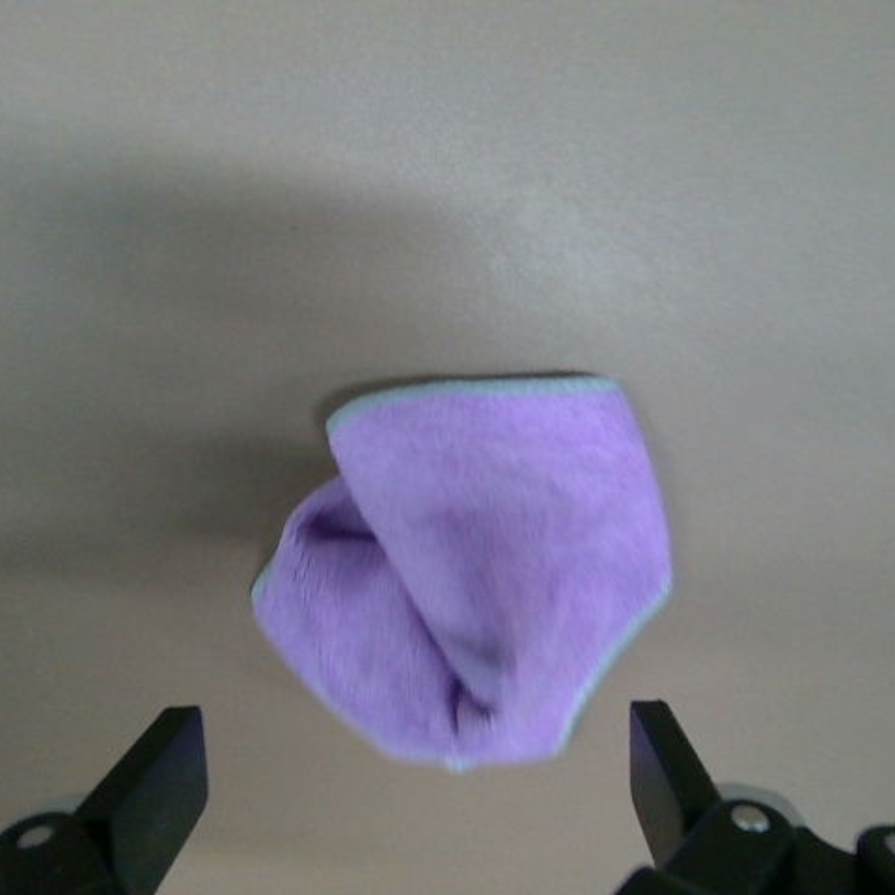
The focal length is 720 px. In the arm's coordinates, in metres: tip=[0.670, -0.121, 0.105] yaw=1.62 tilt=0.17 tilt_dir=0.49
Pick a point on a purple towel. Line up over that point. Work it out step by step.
Purple towel: at (454, 592)
Where the gripper would land: (416, 592)
Error right in the image: about 0.011 m
Error up in the image: about 0.000 m
Image right, in the arm's axes = (cos(yaw), sin(yaw)) = (cos(1.62), sin(1.62)) = (-0.049, 0.999)
Image up, in the arm's axes = (-sin(yaw), cos(yaw)) = (-0.999, -0.049)
Move = error right * image right + error up * image up = 0.011 * (-0.049, 0.999) + 0.000 * (-0.999, -0.049) = (-0.001, 0.011) m
Goal = tip + move = (0.670, -0.121) + (-0.001, 0.011) = (0.669, -0.110) m
Length of the move = sqrt((-0.001)^2 + 0.011^2) = 0.011 m
Lined up before the move (within 0.02 m)? 0.011 < 0.02, so yes
